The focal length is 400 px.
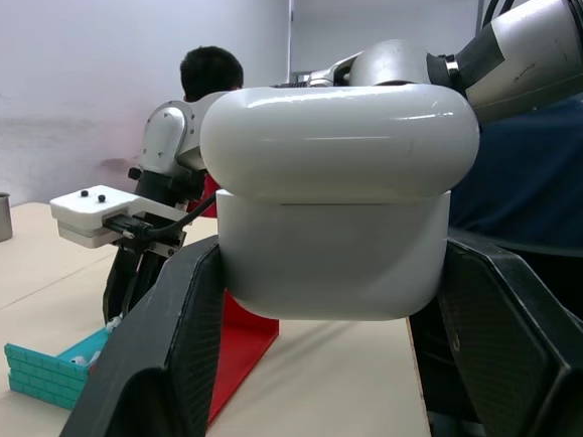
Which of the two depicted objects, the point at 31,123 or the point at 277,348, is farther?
the point at 31,123

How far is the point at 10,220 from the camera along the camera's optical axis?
61.8cm

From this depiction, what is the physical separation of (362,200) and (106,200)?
0.237 m

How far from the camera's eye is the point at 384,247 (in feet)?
0.277

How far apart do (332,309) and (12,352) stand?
0.829 ft

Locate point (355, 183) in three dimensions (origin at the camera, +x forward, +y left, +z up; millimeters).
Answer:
(76, -12, 7)

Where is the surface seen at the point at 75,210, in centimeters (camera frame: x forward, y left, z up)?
(25.4, 14.2, 0.5)

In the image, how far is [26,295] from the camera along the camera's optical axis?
39.7 cm

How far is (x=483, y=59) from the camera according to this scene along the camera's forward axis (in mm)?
269

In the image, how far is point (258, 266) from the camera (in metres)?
0.086

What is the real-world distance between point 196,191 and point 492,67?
0.800 feet

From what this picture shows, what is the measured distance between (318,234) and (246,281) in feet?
0.064

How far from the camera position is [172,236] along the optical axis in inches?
11.69

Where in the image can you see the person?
(211,73)

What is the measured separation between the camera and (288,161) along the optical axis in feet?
0.243

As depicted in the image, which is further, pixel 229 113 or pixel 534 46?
pixel 534 46

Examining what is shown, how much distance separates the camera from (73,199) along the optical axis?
267 millimetres

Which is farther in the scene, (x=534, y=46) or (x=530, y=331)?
(x=534, y=46)
